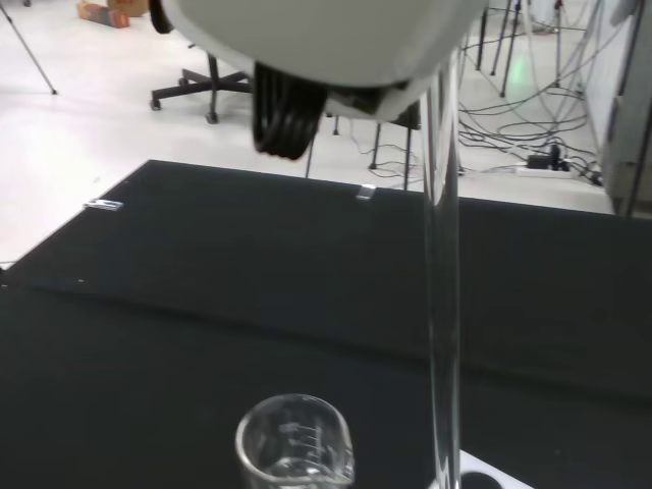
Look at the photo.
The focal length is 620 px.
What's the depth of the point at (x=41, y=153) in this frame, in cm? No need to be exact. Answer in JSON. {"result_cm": 275}
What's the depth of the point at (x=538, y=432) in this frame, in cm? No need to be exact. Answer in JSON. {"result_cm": 51}
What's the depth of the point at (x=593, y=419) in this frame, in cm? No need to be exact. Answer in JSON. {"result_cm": 52}
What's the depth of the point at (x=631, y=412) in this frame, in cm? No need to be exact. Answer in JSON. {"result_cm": 52}
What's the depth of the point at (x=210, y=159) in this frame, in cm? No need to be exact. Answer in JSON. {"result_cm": 271}
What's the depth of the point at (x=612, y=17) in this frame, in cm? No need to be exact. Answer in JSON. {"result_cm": 234}
